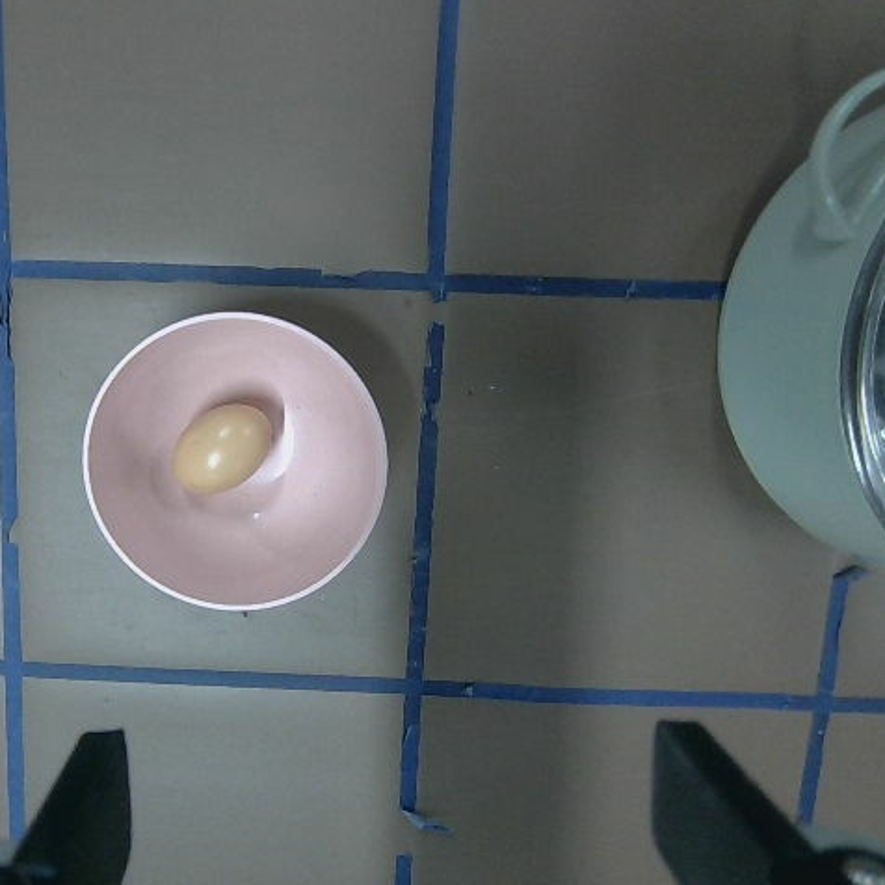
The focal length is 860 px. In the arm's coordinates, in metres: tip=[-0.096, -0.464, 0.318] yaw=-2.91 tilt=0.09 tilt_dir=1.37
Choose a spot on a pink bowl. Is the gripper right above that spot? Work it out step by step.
Pink bowl: pixel (257, 545)
Spot straight below the gripper: (362, 444)
Offset right in the image ≈ -0.058 m
Offset up in the image ≈ -0.059 m
Image right, in the arm's axes = (cos(yaw), sin(yaw)) = (cos(-2.91), sin(-2.91)) = (-0.973, -0.230)
Image up, in the arm's axes = (-sin(yaw), cos(yaw)) = (0.230, -0.973)
Move = offset right * image right + offset up * image up = -0.058 * (-0.973, -0.230) + (-0.059) * (0.230, -0.973) = (0.043, 0.071) m
Target = tip + move = (-0.096, -0.464) + (0.043, 0.071) = (-0.053, -0.393) m
Length of the move = sqrt(0.043^2 + 0.071^2) = 0.083 m
Lined up (within 0.02 m)? 0.083 >= 0.02, so no
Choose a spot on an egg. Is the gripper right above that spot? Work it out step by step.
Egg: pixel (224, 447)
Spot straight below the gripper: (362, 444)
Offset right in the image ≈ -0.072 m
Offset up in the image ≈ 0.000 m
Image right, in the arm's axes = (cos(yaw), sin(yaw)) = (cos(-2.91), sin(-2.91)) = (-0.973, -0.230)
Image up, in the arm's axes = (-sin(yaw), cos(yaw)) = (0.230, -0.973)
Move = offset right * image right + offset up * image up = -0.072 * (-0.973, -0.230) + 0.000 * (0.230, -0.973) = (0.070, 0.017) m
Target = tip + move = (-0.096, -0.464) + (0.070, 0.017) = (-0.026, -0.447) m
Length of the move = sqrt(0.070^2 + 0.017^2) = 0.072 m
Lined up (within 0.02 m)? 0.072 >= 0.02, so no
